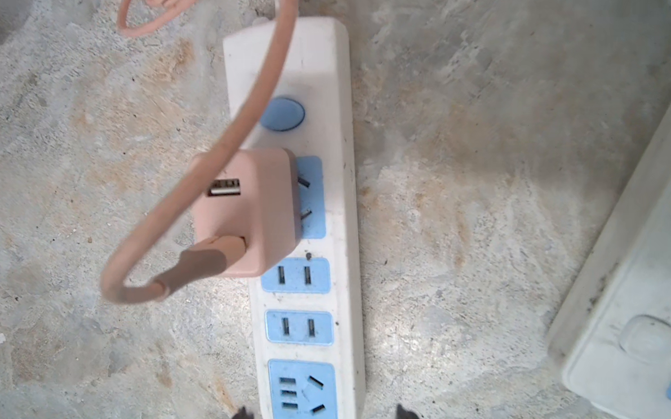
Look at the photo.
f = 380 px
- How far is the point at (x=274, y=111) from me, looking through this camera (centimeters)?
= 16.4
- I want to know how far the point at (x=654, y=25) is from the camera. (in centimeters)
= 15.5
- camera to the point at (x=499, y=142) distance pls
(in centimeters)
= 17.5
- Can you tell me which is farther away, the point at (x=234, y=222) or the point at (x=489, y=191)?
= point at (x=489, y=191)
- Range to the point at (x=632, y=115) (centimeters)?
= 16.2
